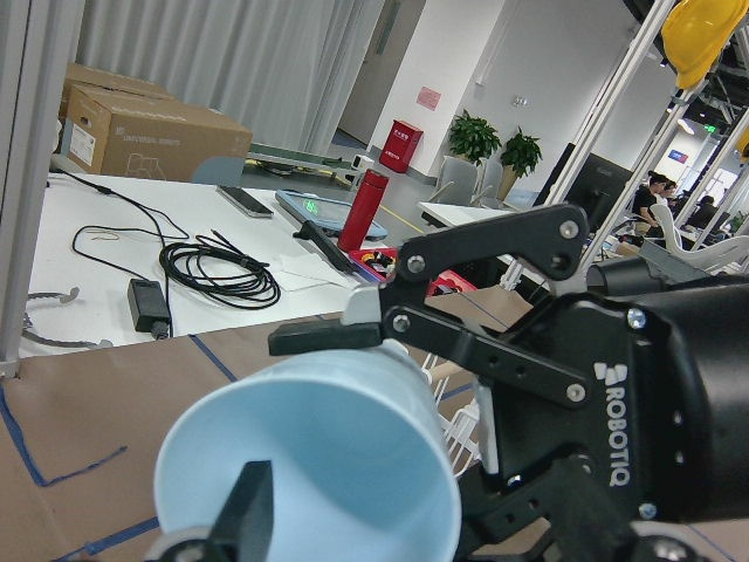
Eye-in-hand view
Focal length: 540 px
Could you estimate how far the white cup @ x=344, y=422 is from the fingertips of the gripper (inches)? Leave out the unit. -> 1.6
